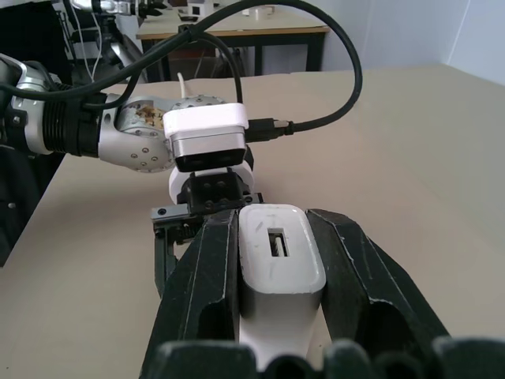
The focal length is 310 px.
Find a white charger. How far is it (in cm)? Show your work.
Pixel: (281, 264)
Opposite edges: (243, 287), (323, 287)
Size in the image = 323 - 243 = 80 px
Actual size ≈ 2.0 cm
Depth = focal length * actual size / size in the image = 310 * 2.0 / 80 = 7.8 cm
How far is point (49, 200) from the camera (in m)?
0.337
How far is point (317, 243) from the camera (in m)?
0.086
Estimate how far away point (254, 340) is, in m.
0.089
